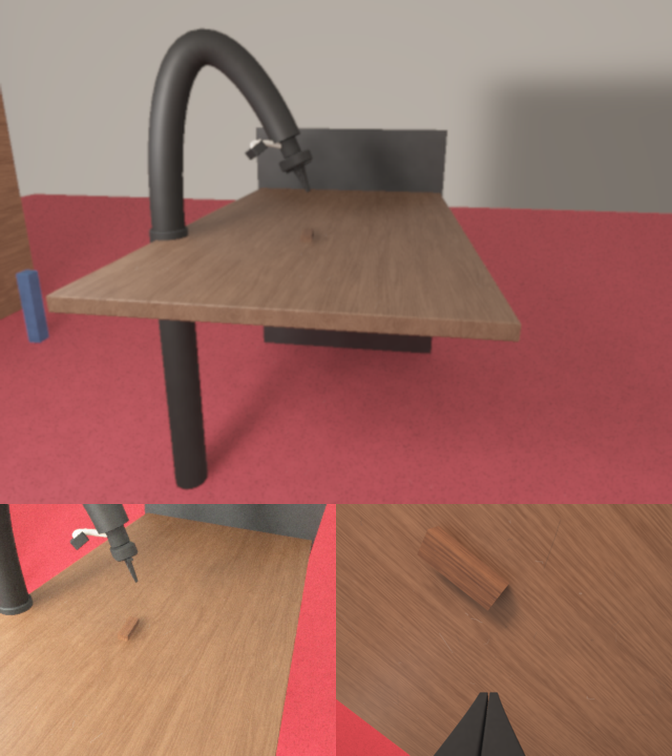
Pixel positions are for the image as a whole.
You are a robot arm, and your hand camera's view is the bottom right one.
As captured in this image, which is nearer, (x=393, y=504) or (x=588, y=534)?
(x=588, y=534)

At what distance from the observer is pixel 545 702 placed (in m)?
0.275

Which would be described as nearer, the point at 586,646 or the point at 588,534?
the point at 588,534

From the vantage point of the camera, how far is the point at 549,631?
22.6 centimetres

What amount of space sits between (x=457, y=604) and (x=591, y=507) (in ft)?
0.471

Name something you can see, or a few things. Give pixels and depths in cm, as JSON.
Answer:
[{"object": "block", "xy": [461, 567], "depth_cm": 20.3}]

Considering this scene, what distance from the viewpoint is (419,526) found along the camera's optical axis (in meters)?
0.213

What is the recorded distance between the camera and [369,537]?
236mm

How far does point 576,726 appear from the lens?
280 millimetres

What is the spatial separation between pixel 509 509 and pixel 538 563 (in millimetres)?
45

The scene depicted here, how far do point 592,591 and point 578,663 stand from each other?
74 mm

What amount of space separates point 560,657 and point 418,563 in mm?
161

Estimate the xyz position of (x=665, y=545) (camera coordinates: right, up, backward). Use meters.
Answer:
(0.107, 0.056, -0.162)

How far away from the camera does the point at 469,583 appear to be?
0.208 metres

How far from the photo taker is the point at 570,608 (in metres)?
0.207

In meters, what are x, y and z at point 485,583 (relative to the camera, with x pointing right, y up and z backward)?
(-0.015, 0.038, -0.203)

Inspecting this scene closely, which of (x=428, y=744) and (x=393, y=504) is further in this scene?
(x=428, y=744)

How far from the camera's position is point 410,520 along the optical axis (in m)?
0.213
